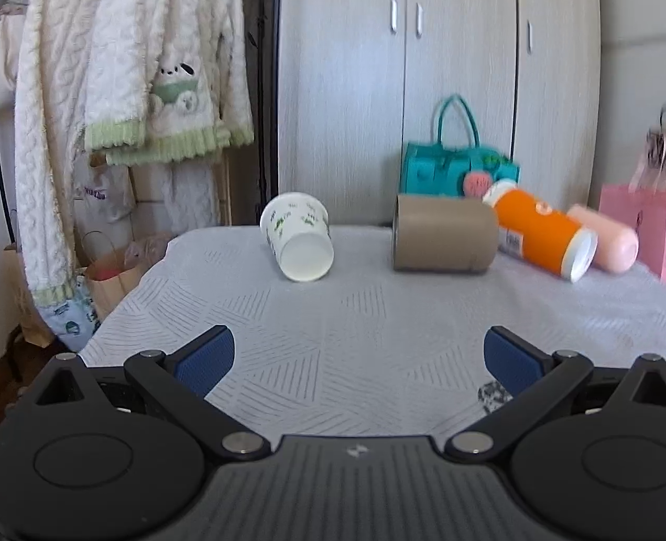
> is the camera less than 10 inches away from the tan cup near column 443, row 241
no
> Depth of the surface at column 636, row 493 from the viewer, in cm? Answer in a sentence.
Measured from the camera, the surface at column 636, row 493 is 3.8 centimetres away.
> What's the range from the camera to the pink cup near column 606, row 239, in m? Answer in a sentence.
From where the picture was taken, the pink cup near column 606, row 239 is about 0.379 metres away.
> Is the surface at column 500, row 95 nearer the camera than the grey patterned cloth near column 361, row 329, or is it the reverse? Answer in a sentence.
Between the surface at column 500, row 95 and the grey patterned cloth near column 361, row 329, the one closer to the camera is the grey patterned cloth near column 361, row 329.
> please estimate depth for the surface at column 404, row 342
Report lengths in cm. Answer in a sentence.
The surface at column 404, row 342 appears at a camera distance of 28.0 centimetres.
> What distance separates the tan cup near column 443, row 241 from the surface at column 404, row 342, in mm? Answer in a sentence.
The distance separating the tan cup near column 443, row 241 and the surface at column 404, row 342 is roughly 128 millimetres.
